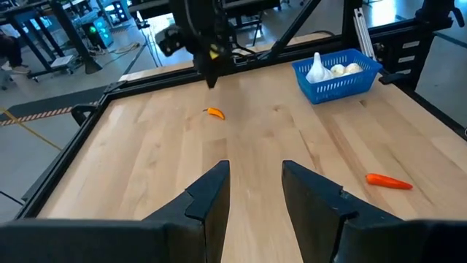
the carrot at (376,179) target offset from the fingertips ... Right by 7.3 inches, down by 4.5 inches, forward by 7.5 inches
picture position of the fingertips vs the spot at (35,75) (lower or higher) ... Lower
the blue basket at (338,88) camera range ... 18.8 inches
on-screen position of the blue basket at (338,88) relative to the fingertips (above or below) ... Above
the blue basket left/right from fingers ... Right by 7.7 inches
